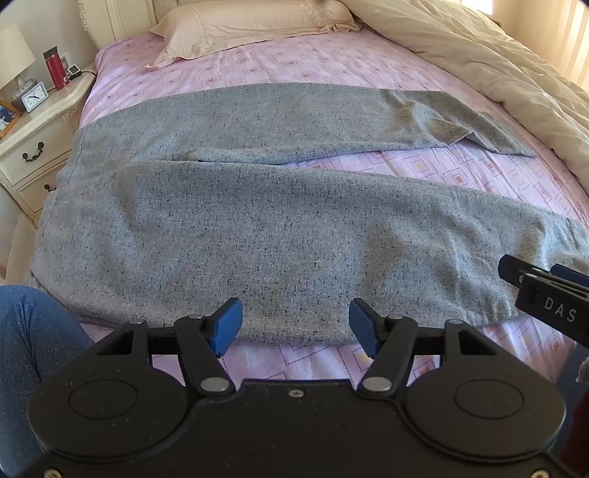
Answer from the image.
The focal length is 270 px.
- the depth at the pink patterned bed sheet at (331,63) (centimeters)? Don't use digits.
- fifty centimetres
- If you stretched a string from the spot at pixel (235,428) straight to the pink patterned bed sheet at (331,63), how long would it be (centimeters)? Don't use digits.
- sixty-three centimetres
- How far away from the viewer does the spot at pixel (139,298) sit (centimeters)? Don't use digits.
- twenty-two centimetres
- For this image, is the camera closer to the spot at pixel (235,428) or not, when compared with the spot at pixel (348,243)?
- yes
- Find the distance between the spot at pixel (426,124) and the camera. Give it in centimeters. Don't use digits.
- thirty-seven centimetres
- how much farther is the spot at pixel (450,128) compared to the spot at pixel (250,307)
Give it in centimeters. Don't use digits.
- thirteen centimetres
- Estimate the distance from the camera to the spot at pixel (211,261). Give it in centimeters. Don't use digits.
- twenty-four centimetres
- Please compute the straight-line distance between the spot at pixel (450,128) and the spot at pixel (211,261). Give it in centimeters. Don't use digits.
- thirty-eight centimetres
